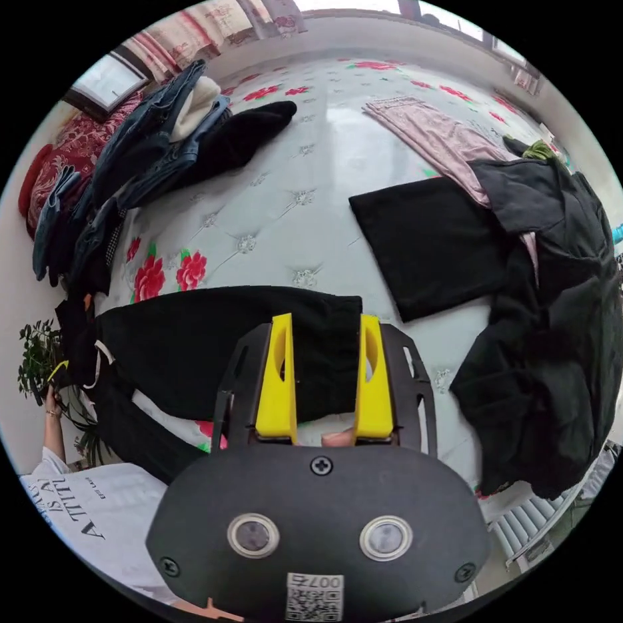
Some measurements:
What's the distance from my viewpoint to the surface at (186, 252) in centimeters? About 30.5 cm.
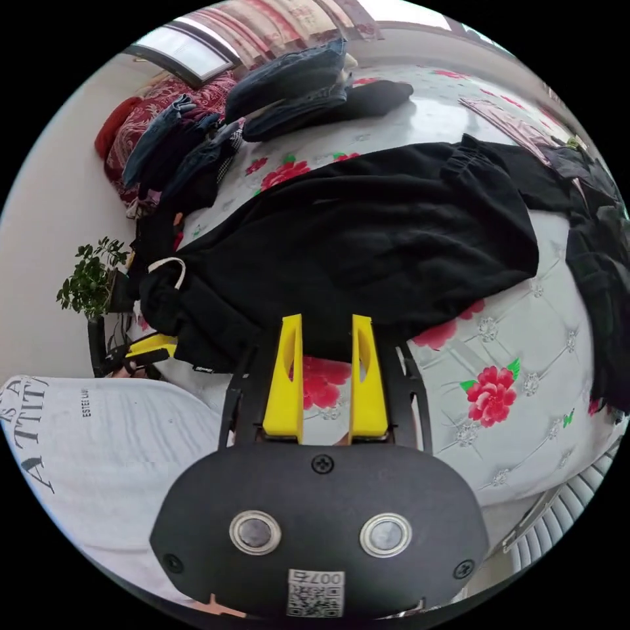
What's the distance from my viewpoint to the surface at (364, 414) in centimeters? About 6.2 cm.
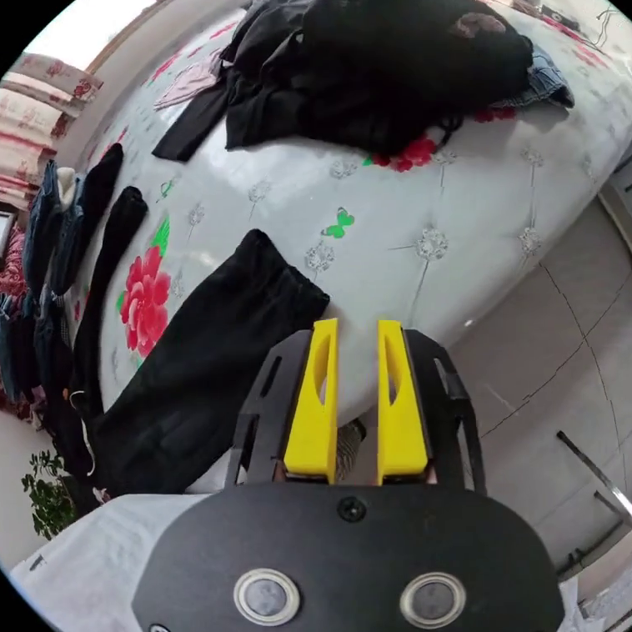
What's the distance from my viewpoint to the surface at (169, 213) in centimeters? About 35.6 cm.
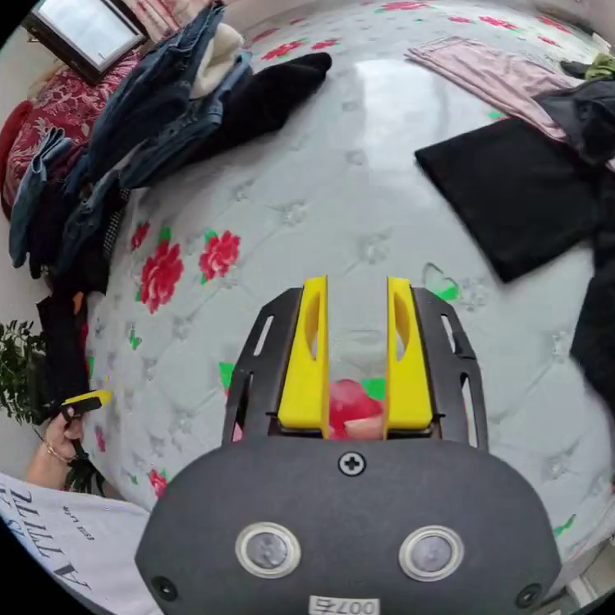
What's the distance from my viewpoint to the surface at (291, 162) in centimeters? About 29.8 cm.
